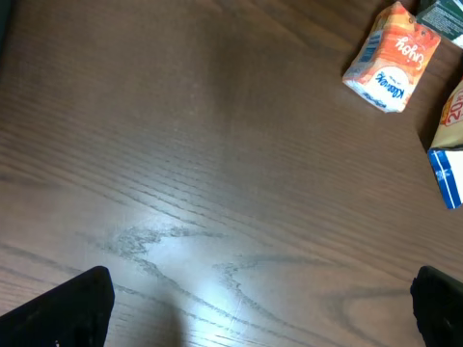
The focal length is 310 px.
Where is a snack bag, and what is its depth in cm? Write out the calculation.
Position in the image: (383, 75)
Opposite edges: (366, 42), (421, 74)
Apparent size = √((421 − 366)² + (74 − 42)²) = 64 px
Physical size ≈ 5.2 cm
Distance from the camera = focal length × physical size / apparent size = 310 × 5.2 / 64 = 25.2 cm
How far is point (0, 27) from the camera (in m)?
0.224
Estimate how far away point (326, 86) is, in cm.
27.7
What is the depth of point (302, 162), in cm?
28.4
